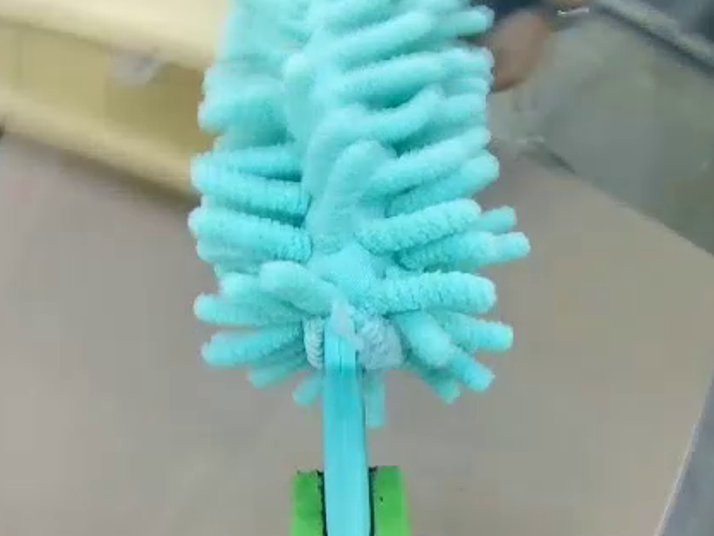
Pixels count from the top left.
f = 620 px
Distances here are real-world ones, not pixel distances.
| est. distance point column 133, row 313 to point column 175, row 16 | 37 cm. |
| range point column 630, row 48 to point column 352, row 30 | 191 cm. |
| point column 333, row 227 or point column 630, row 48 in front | Point column 333, row 227. |
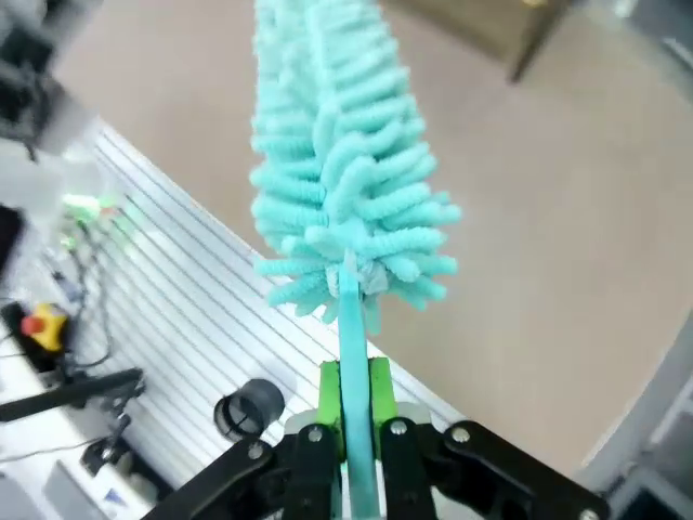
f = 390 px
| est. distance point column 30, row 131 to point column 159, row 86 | 192 cm. |
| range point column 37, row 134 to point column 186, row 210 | 186 cm. |
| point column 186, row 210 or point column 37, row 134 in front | Point column 186, row 210. |
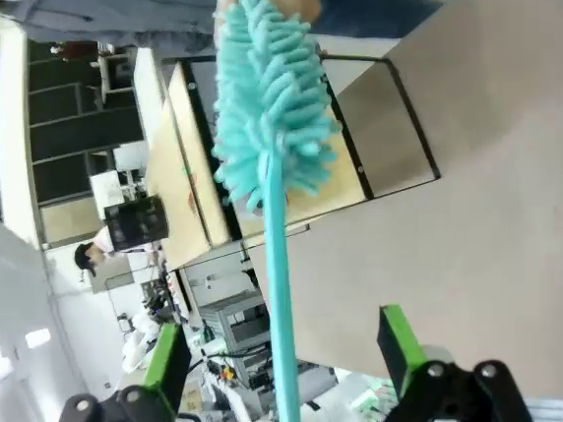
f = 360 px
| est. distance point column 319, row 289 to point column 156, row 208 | 47 cm. |
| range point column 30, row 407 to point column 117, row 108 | 508 cm. |
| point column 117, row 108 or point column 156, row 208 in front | Point column 156, row 208. |
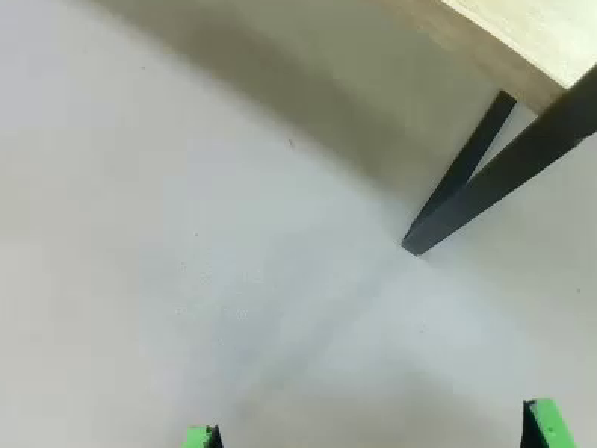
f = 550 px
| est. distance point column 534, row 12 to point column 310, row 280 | 17 cm. |
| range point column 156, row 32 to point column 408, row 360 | 22 cm. |
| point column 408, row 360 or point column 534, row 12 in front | Point column 534, row 12. |
